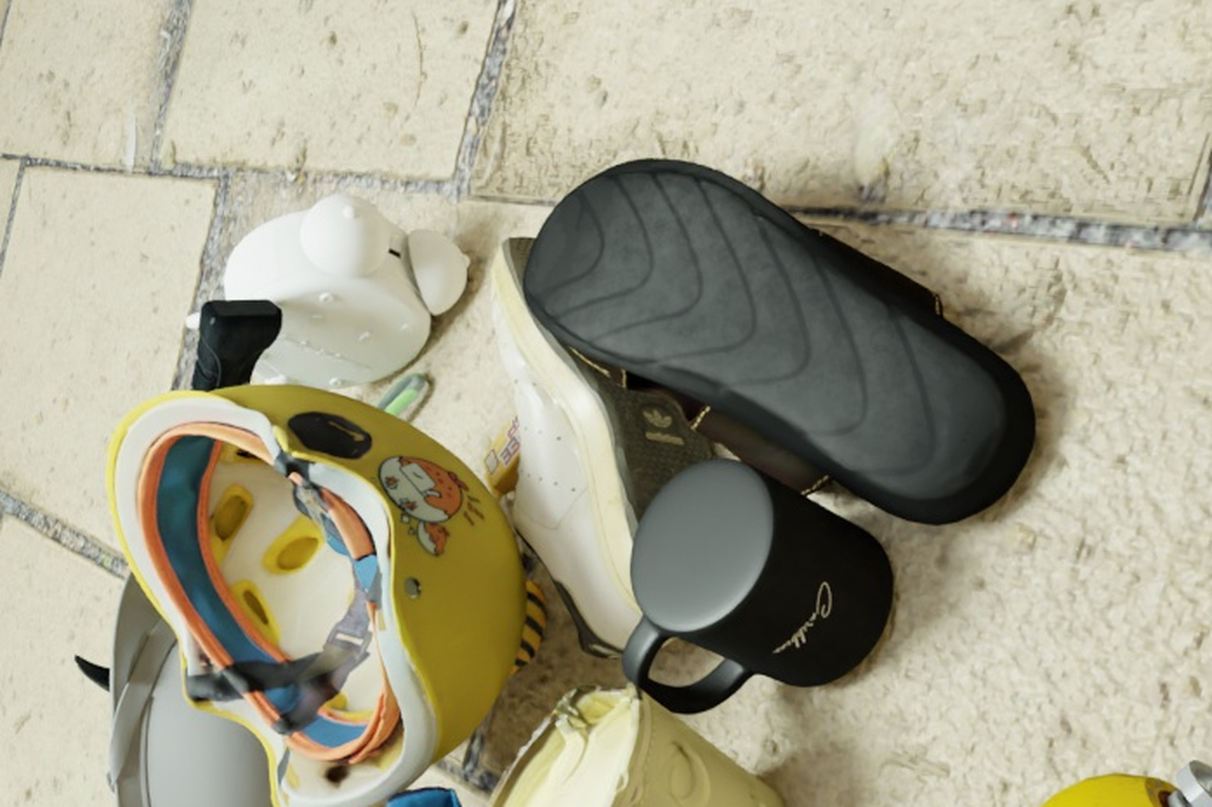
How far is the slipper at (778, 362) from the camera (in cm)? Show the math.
Edge pixels: (549, 214), (1018, 478)
Actual span across the line of sight ≈ 24.4 cm
Apparent span = √((1018 − 549)² + (478 − 214)²) = 538 px
Focal length ≈ 1590 px
Distance = focal length × actual span ÷ apparent span = 1590 × 24.4 ÷ 538 = 72.1 cm
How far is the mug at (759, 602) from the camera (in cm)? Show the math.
Edge pixels: (631, 587), (893, 587)
Actual span across the line of sight ≈ 11.5 cm
Apparent span = 893 − 631 = 262 px
Distance = focal length × actual span ÷ apparent span = 1590 × 11.5 ÷ 262 = 69.8 cm
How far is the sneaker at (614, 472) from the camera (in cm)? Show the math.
Edge pixels: (508, 239), (612, 657)
Actual span across the line of sight ≈ 22.2 cm
Apparent span = √((612 − 508)² + (657 − 239)²) = 431 px
Distance = focal length × actual span ÷ apparent span = 1590 × 22.2 ÷ 431 = 81.9 cm
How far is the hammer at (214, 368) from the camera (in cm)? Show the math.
Edge pixels: (249, 300), (75, 662)
Actual span across the line of sight ≈ 25.8 cm
Apparent span = √((249 − 75)² + (662 − 300)²) = 402 px
Distance = focal length × actual span ÷ apparent span = 1590 × 25.8 ÷ 402 = 102.0 cm
